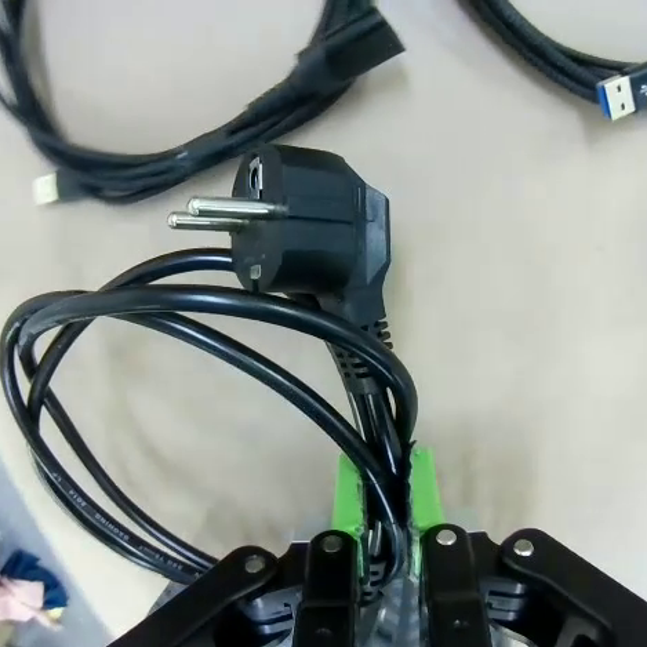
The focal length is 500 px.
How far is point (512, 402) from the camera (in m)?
0.190
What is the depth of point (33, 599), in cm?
202.7
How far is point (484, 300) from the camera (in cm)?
17.8
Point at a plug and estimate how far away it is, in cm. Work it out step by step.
Location: (309, 228)
Opposite edges: (272, 293), (324, 152)
Span in the image = √((324 - 272)² + (293 - 152)²) = 150 px
Actual span ≈ 3.6 cm
Distance from the camera = focal length · actual span / span in the image = 500 · 3.6 / 150 = 12.0 cm
